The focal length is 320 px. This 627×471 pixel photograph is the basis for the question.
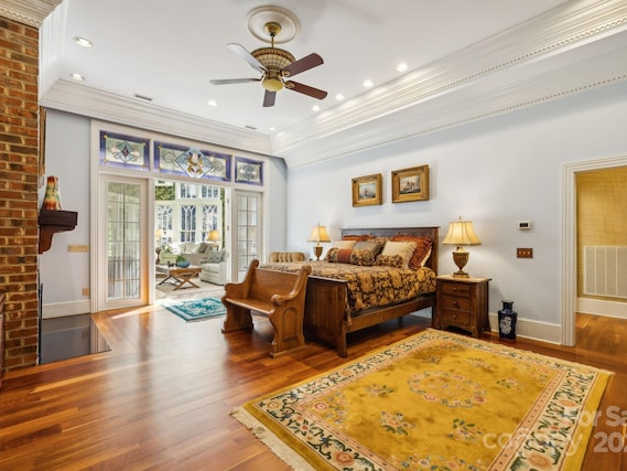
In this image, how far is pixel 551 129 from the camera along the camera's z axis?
3.51 m

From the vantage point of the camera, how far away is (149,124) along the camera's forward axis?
5278 mm

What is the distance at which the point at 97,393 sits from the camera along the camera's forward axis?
2430 millimetres

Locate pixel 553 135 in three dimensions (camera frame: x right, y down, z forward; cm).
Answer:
(267, -111, 349)

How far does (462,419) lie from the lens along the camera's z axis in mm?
1995

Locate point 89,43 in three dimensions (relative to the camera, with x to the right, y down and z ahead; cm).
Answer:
(-235, -202, 351)

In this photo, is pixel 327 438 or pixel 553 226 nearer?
pixel 327 438

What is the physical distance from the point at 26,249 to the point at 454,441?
349 centimetres

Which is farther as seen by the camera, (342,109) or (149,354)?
(342,109)

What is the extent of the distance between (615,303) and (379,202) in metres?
3.66

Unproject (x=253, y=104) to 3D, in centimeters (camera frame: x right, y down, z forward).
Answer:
(-90, -201, 500)

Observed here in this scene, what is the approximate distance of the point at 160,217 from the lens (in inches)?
448

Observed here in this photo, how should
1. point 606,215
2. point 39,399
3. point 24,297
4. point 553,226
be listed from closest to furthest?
point 39,399
point 24,297
point 553,226
point 606,215

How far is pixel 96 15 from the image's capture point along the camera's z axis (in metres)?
3.08

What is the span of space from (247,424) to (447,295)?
2.85m

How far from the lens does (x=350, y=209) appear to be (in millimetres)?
5744

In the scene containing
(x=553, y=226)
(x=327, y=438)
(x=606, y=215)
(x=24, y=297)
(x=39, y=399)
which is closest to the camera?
(x=327, y=438)

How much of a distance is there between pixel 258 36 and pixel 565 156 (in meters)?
3.47

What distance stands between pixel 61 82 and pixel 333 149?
159 inches

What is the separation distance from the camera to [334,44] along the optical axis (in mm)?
3401

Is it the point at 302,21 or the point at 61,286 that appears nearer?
the point at 302,21

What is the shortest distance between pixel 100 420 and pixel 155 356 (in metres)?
1.11

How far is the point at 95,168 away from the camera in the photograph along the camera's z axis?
490 centimetres
